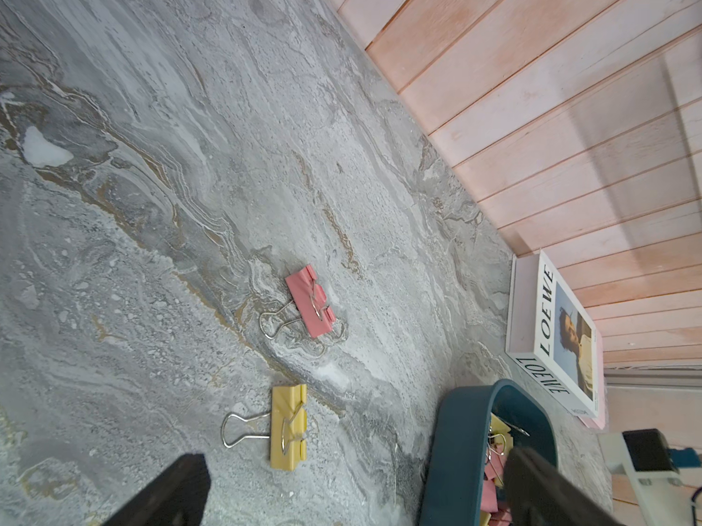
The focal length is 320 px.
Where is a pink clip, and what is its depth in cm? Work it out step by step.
Pixel: (309, 294)
Edges: (298, 271), (326, 332)
Apparent size = √((326 - 298)² + (332 - 271)²) = 67 px
Real size ≈ 4.9 cm
Distance from the camera = focal length × real size / apparent size = 320 × 4.9 / 67 = 23.4 cm
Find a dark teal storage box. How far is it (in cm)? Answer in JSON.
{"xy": [450, 508], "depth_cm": 26.9}
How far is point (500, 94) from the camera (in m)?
0.40
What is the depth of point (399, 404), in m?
0.31
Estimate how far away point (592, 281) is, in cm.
59.2
